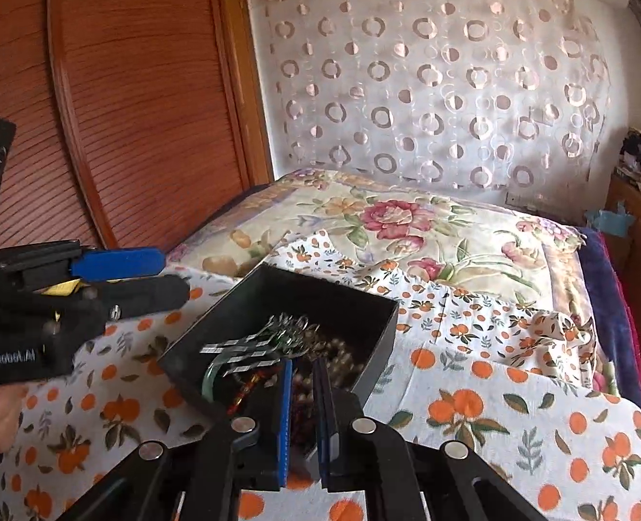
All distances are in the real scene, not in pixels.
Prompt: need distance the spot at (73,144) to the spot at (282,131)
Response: Approximately 68.1 in.

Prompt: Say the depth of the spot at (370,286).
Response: Approximately 27.2 in.

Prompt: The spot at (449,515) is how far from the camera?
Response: Approximately 1.8 in.

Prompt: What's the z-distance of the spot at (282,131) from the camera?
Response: Approximately 83.7 in.

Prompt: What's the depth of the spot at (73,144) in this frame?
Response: Approximately 22.4 in.

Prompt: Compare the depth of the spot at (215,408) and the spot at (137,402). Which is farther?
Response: The spot at (137,402).

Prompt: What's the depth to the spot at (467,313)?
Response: Approximately 24.2 in.

